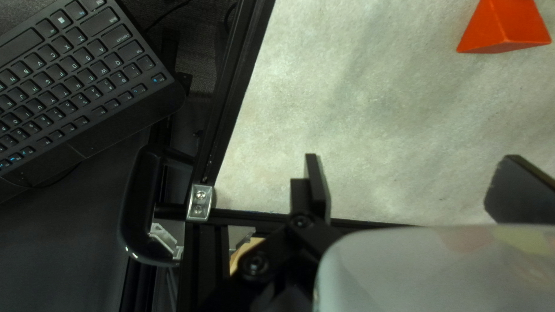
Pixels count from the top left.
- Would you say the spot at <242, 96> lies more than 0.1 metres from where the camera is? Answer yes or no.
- yes
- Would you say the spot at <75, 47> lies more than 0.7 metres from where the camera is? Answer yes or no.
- no
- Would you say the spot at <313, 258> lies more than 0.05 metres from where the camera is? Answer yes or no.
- yes
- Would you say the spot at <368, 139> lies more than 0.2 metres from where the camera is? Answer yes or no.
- yes
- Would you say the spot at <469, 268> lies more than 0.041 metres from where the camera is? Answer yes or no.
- yes
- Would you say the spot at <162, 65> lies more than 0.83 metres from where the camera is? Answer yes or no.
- no
